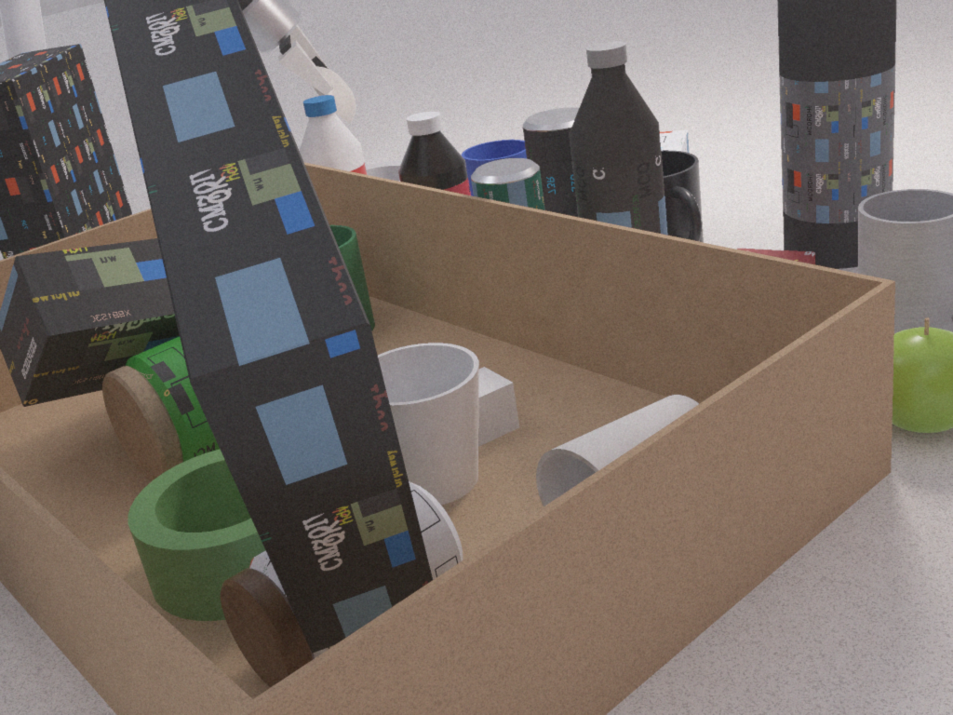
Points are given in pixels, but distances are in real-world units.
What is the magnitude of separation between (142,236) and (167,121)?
0.50 m

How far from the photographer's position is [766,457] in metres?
0.52

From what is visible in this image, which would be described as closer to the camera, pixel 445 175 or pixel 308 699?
pixel 308 699

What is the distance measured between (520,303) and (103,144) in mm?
555

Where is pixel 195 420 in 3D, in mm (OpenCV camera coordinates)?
(-180, 40, 688)

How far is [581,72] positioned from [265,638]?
4.531ft

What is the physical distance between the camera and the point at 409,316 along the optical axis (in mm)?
924

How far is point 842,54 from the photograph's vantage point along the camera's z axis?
80.9 centimetres

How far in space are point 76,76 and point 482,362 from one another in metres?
0.56

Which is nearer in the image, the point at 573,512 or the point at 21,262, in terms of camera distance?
the point at 573,512

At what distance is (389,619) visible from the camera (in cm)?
38.0

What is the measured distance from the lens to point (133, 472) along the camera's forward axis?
748 millimetres

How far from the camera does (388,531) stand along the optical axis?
0.43 metres

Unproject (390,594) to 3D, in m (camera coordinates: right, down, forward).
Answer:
(-0.037, 0.102, 0.462)

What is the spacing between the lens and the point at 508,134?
4.710 feet

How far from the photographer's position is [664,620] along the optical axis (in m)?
0.50

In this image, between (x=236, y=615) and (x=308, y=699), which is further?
(x=236, y=615)

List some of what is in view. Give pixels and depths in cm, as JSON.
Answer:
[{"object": "box", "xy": [269, 317], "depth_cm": 35.5}]
